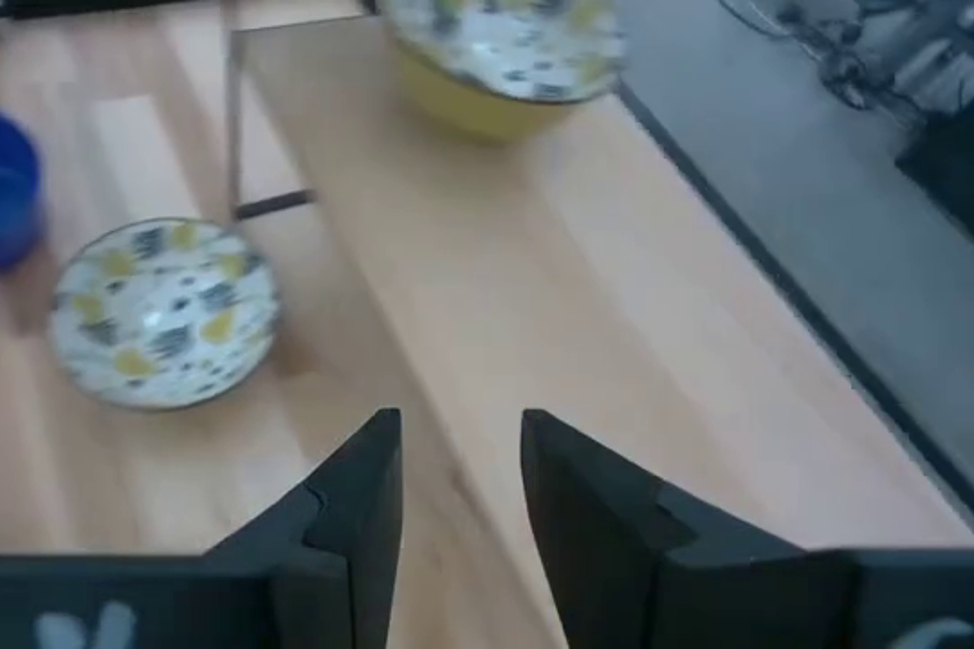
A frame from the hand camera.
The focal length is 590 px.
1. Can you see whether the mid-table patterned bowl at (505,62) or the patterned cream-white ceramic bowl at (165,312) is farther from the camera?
My answer is the patterned cream-white ceramic bowl.
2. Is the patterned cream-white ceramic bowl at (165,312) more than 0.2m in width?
Nope.
